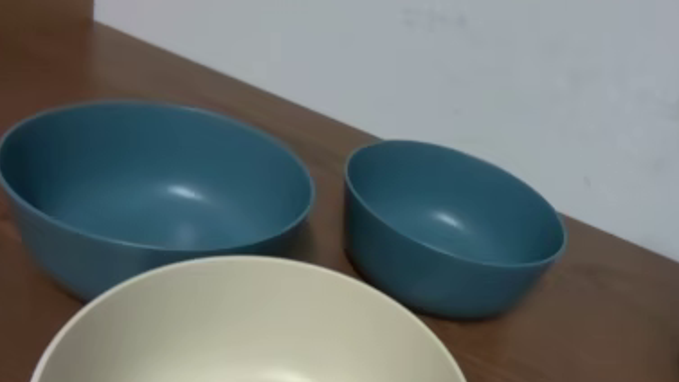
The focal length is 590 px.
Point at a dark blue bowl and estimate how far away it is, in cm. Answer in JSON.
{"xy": [150, 186], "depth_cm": 41.0}
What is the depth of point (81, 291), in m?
0.304
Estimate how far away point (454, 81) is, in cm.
59.9
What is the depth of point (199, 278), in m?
0.277
